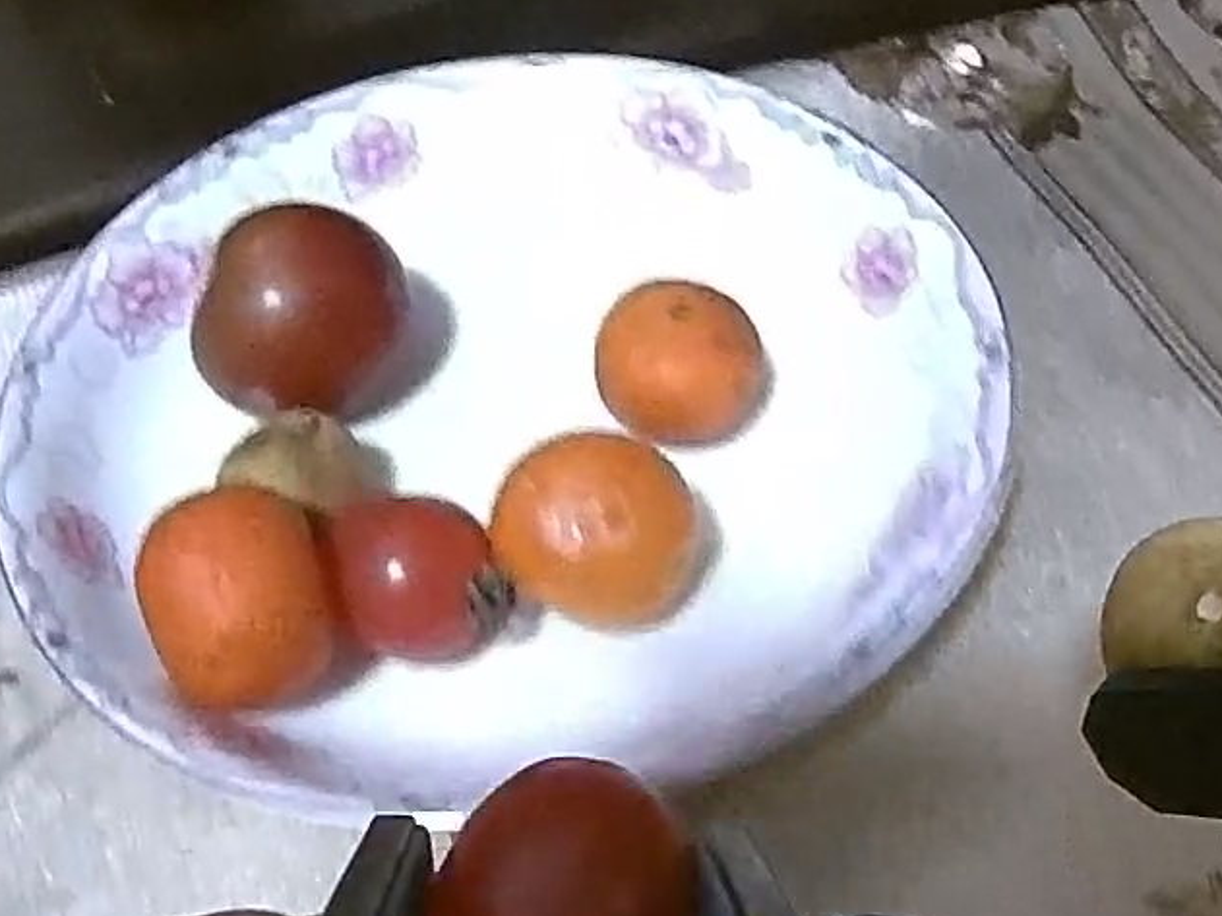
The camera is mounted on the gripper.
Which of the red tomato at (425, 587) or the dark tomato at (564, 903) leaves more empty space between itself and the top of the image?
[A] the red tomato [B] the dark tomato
B
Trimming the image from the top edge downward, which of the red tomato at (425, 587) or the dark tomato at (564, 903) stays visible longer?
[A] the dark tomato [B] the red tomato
A
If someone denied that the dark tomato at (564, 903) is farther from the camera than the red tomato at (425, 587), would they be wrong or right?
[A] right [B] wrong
A
